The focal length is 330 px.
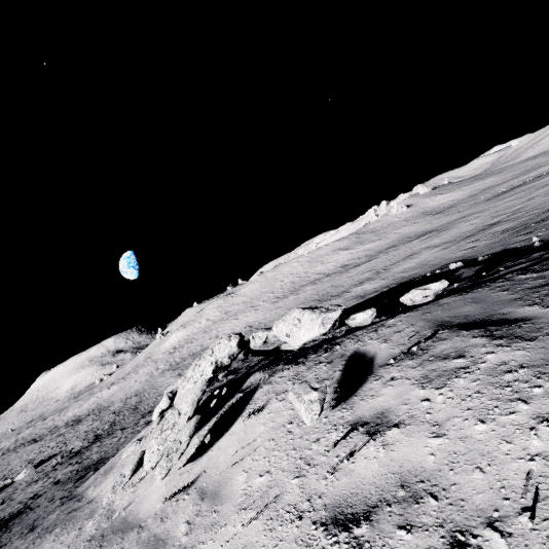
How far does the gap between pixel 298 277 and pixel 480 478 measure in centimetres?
6755

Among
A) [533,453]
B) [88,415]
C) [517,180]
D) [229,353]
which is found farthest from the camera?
[517,180]

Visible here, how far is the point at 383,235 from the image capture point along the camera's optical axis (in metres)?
71.3

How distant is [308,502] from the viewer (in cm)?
314

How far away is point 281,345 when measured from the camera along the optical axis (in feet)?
26.8

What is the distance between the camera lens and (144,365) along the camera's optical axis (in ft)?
240

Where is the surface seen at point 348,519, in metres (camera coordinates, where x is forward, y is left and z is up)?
(2.73, -0.59, -2.00)

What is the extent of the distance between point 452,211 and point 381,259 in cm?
2469

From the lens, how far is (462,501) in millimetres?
2352

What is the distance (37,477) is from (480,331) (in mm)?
33427

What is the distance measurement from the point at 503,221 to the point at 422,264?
31.2ft

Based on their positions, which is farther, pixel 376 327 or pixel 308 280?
pixel 308 280

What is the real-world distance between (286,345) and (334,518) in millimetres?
5394

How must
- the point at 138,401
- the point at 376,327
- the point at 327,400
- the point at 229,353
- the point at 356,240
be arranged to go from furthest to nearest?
the point at 356,240, the point at 138,401, the point at 229,353, the point at 376,327, the point at 327,400

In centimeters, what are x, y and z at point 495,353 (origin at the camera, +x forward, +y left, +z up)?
(354, -226, -82)

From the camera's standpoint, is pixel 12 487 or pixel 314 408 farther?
pixel 12 487

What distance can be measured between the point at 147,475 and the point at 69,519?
7.53 ft

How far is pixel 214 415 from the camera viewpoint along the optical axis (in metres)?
6.71

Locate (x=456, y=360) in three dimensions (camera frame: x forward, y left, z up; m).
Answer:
(3.78, -2.01, -0.96)

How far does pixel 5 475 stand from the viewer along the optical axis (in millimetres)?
36781

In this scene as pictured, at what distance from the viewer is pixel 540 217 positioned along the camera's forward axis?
29111mm

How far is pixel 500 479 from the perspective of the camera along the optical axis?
7.68ft

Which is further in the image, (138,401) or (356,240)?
(356,240)
